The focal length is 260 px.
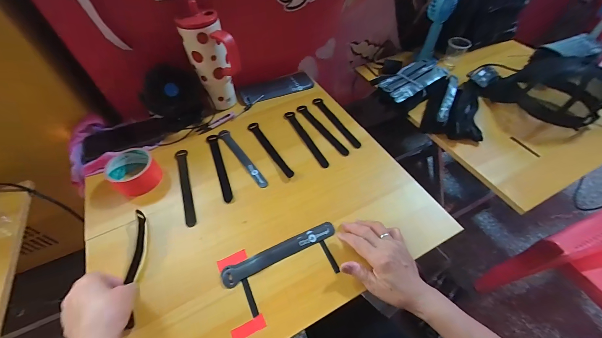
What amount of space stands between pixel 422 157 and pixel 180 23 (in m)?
1.116

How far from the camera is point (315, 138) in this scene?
0.598m

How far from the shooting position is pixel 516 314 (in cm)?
87.2

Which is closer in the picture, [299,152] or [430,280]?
[299,152]

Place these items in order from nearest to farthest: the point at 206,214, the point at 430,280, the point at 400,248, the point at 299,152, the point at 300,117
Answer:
the point at 400,248, the point at 206,214, the point at 299,152, the point at 300,117, the point at 430,280

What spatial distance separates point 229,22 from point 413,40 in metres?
0.569

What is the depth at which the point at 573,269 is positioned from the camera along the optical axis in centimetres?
63.3

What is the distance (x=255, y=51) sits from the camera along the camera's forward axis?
0.707m

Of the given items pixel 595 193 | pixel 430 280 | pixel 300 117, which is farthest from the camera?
pixel 595 193

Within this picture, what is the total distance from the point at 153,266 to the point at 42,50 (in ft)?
1.623

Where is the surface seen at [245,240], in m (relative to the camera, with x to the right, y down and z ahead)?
(-0.095, 0.123, 0.443)

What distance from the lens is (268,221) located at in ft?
1.528

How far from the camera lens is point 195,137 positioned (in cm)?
61.1

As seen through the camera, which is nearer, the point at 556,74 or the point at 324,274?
the point at 324,274

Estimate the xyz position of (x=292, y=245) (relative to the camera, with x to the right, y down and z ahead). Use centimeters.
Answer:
(-1.4, 13.0, 43.6)

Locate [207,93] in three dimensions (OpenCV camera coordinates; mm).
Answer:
(-227, -182, 620)

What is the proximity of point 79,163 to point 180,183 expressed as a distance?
0.813 ft

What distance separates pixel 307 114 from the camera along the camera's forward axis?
0.650m

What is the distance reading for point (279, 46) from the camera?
2.325 feet

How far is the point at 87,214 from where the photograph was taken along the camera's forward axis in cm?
48.8

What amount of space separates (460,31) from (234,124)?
819 millimetres

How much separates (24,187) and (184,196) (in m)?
0.413

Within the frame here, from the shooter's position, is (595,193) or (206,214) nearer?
(206,214)
